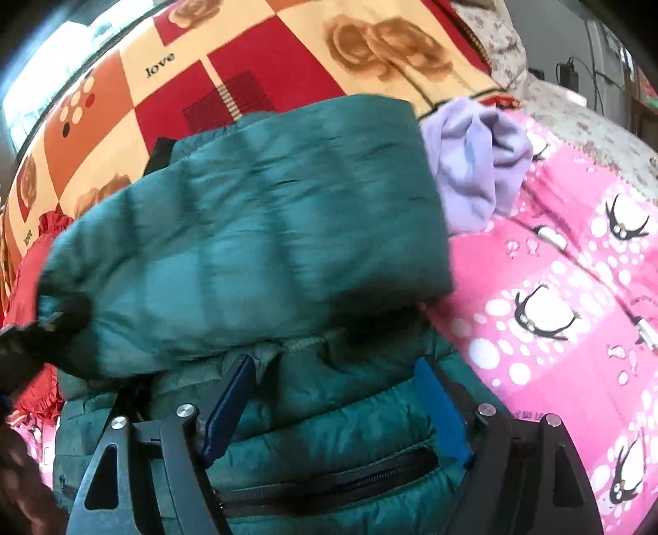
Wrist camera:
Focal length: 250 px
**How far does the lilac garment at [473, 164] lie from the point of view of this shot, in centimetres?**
21.0 cm

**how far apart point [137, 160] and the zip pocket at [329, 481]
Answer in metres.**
0.431 m

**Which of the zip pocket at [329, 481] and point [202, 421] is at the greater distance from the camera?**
the zip pocket at [329, 481]

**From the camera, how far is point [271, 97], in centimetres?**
25.5 cm

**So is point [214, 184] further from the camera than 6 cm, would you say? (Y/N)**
Y

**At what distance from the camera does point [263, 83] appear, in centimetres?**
24.7 cm

